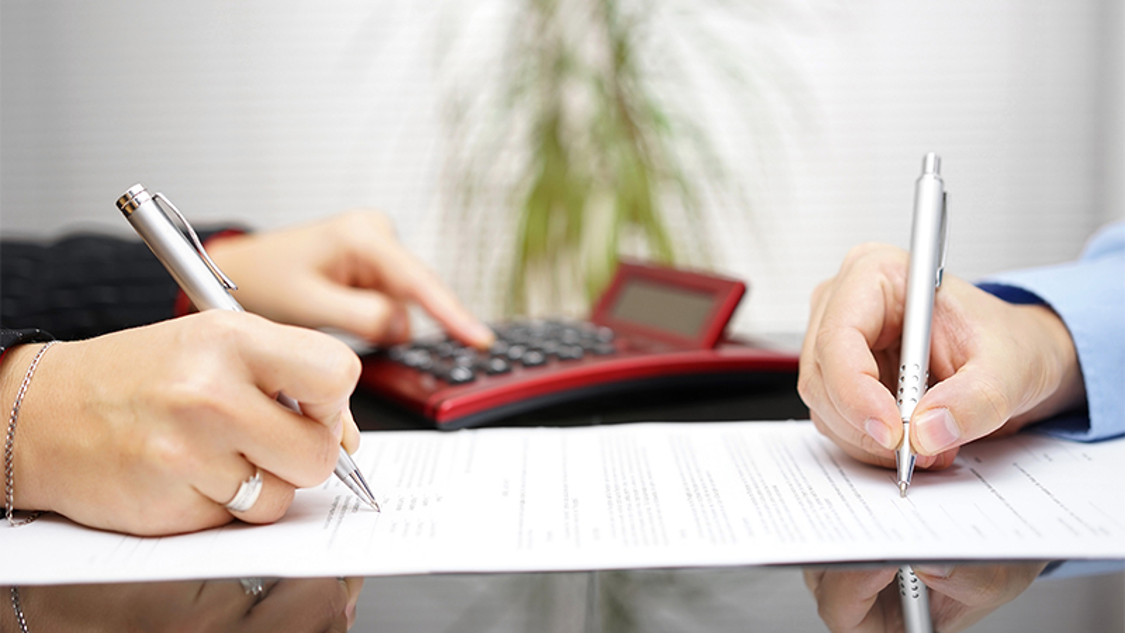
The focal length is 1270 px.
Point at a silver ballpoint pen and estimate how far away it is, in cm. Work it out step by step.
Position in the image: (920, 301)
Opposite edges: (900, 495), (937, 155)
Apparent size = √((937 - 900)² + (495 - 155)²) = 342 px
Physical size ≈ 12.7 cm
Depth = focal length · physical size / apparent size = 1270 · 12.7 / 342 = 47.2 cm
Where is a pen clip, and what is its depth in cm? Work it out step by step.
Position in the image: (194, 239)
Opposite edges: (158, 193), (232, 289)
Apparent size = √((232 - 158)² + (289 - 193)²) = 121 px
Physical size ≈ 4.2 cm
Depth = focal length · physical size / apparent size = 1270 · 4.2 / 121 = 44.1 cm
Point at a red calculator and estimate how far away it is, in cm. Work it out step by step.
Position in the image: (580, 350)
Opposite edges: (360, 384), (795, 355)
Apparent size = √((795 - 360)² + (384 - 355)²) = 436 px
Physical size ≈ 21.0 cm
Depth = focal length · physical size / apparent size = 1270 · 21.0 / 436 = 61.2 cm
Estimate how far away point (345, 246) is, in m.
0.72
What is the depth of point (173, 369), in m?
0.40
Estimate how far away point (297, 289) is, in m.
0.72
